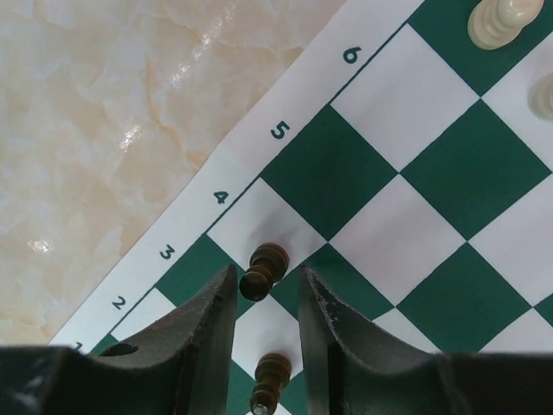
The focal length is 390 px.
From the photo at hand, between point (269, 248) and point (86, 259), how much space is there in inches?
3.49

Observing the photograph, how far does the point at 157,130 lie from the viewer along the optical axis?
15.9 cm

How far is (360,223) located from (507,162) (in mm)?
56

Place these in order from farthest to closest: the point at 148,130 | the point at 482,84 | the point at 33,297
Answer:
the point at 33,297
the point at 148,130
the point at 482,84

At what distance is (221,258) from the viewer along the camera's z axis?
166 mm

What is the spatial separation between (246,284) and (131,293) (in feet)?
0.23

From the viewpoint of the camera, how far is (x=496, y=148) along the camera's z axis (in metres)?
0.14

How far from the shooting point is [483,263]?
0.15 meters

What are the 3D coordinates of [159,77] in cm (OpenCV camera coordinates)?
(-4.6, -5.1, 15.4)

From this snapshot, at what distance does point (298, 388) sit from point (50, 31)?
0.607ft

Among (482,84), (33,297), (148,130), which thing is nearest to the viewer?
(482,84)

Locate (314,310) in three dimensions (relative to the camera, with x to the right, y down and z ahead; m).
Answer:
(0.010, 0.027, 0.100)

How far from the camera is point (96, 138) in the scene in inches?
6.48

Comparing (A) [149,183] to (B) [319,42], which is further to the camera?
(A) [149,183]

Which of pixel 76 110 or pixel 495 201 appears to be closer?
pixel 495 201

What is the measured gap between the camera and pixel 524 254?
0.14 metres

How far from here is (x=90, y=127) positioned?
16.4 centimetres

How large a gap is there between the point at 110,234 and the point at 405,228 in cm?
12.7

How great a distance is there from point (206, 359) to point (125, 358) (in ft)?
0.06

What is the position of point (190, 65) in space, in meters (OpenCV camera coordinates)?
(-0.033, -0.055, 0.151)

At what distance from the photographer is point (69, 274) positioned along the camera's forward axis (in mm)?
183

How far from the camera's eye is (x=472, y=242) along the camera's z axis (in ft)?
0.48

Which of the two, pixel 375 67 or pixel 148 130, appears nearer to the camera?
pixel 375 67
